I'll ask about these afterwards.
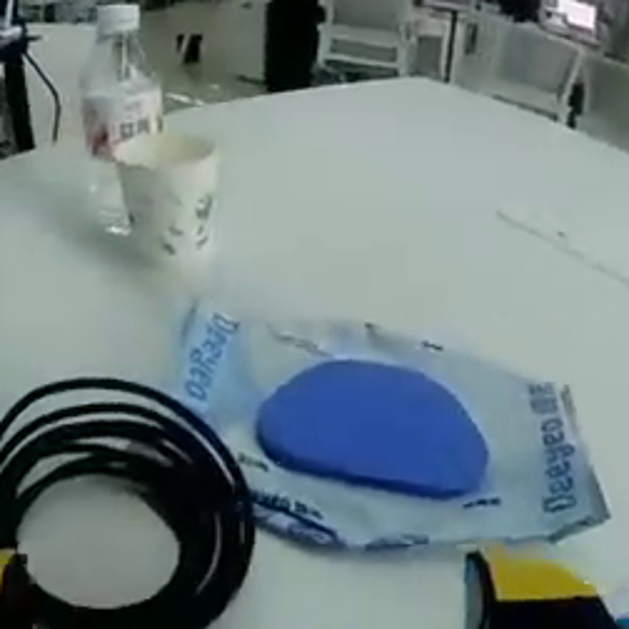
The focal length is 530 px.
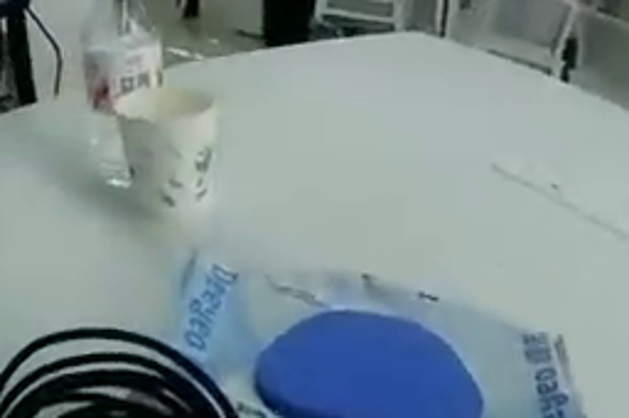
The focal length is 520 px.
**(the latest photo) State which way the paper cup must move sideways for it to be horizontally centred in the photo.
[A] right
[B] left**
A

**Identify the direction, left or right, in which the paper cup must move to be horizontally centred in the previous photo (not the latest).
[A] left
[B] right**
B

